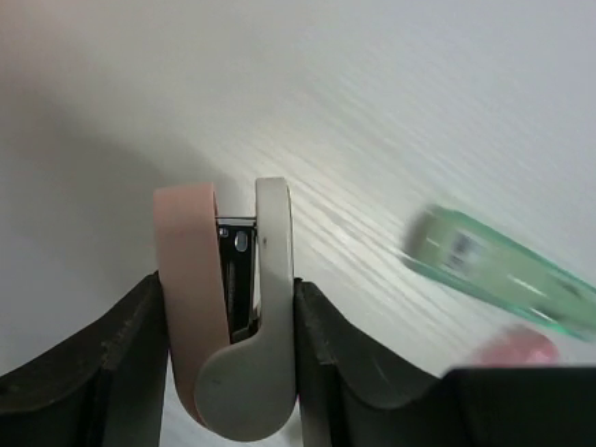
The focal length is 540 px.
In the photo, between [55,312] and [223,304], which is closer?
[223,304]

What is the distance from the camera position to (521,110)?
8.49 inches

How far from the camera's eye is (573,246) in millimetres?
225

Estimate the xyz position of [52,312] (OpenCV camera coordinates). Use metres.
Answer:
(-0.088, 0.032, 0.185)

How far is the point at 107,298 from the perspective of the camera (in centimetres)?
18.9

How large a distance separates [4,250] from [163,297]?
8.6 centimetres

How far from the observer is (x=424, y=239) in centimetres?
20.7

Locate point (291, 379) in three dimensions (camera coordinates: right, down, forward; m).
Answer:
(-0.002, 0.038, 0.131)

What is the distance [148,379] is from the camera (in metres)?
0.108

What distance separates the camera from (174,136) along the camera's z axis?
7.43 inches

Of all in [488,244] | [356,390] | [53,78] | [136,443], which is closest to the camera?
[356,390]

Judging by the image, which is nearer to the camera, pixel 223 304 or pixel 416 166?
pixel 223 304

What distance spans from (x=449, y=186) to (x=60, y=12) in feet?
0.508

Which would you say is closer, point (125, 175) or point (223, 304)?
point (223, 304)

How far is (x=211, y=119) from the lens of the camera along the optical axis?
0.191 m

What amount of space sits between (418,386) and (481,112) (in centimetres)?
16.0

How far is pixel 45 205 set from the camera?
182 millimetres

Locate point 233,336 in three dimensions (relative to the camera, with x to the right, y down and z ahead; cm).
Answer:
(-1.6, 2.8, 13.3)

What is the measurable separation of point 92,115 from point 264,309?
102 millimetres

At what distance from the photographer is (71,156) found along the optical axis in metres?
0.182

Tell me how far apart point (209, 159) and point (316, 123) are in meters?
0.041

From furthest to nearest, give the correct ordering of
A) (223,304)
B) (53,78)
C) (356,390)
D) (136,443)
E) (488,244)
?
(488,244), (53,78), (223,304), (136,443), (356,390)

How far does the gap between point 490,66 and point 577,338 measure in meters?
0.117
